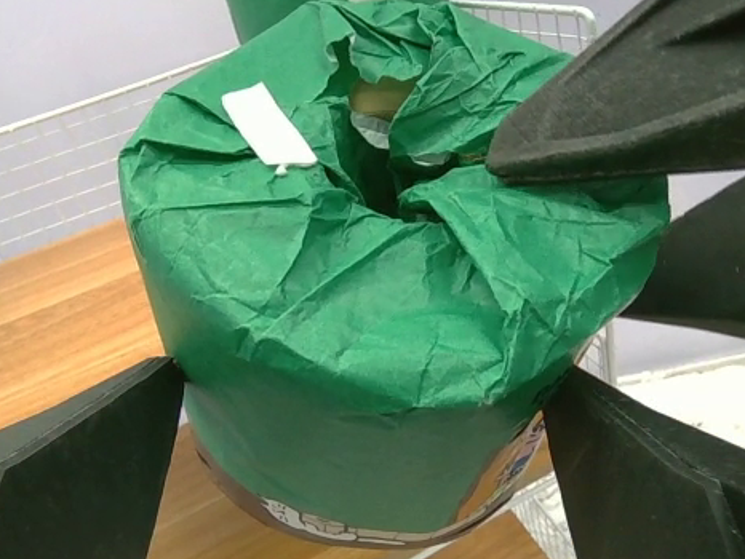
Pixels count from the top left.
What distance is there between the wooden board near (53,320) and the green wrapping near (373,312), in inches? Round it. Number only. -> 9
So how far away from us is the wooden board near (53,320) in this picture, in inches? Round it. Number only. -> 11
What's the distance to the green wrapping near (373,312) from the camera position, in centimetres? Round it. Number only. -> 11
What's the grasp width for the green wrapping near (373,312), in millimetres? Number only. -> 95
